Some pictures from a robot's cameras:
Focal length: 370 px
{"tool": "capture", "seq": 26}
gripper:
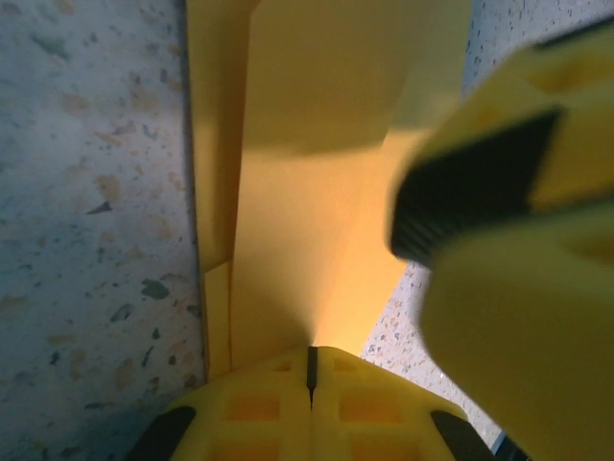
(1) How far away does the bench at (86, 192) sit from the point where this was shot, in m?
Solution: 0.051 metres.
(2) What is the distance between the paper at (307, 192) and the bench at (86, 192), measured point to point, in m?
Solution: 0.042 metres.
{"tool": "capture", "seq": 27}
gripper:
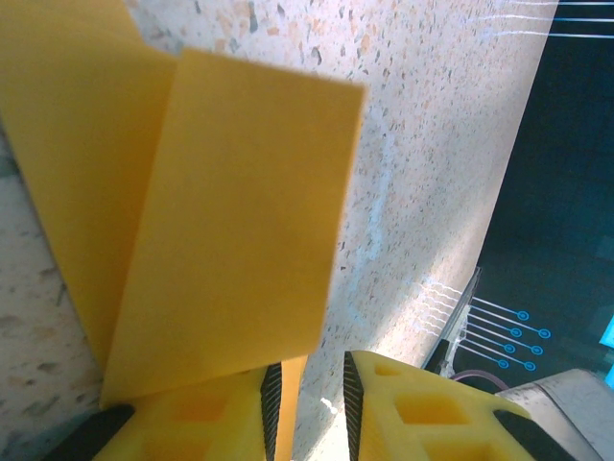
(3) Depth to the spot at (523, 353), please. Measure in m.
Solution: 0.658 metres.
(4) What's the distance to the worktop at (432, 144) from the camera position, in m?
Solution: 0.180 metres.
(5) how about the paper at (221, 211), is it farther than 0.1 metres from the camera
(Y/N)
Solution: N.
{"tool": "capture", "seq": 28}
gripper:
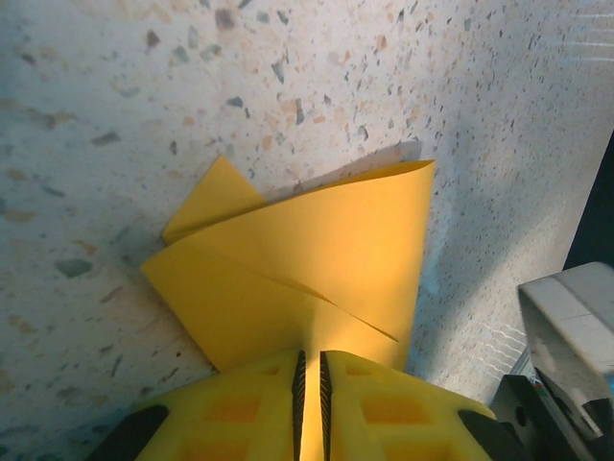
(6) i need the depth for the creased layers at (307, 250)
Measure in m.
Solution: 0.080 metres.
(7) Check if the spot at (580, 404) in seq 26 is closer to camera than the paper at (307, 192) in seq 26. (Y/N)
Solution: Y.
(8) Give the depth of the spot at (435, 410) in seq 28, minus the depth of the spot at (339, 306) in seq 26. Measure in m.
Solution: -0.040 metres.
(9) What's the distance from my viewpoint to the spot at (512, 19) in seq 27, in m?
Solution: 0.248 metres.
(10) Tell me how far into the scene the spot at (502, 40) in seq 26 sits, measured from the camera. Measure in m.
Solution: 0.132 metres.
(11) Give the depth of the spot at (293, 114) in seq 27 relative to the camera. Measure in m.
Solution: 0.059 metres.
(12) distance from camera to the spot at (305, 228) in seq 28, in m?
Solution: 0.078 metres.
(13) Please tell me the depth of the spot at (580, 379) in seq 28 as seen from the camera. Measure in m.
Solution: 0.092 metres.
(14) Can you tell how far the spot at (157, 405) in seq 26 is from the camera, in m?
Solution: 0.067 metres.
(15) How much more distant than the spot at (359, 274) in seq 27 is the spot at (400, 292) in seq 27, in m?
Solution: 0.068 metres.
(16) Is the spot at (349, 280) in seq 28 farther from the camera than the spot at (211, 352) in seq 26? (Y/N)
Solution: Y.
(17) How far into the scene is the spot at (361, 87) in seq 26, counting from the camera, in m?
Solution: 0.083 metres.
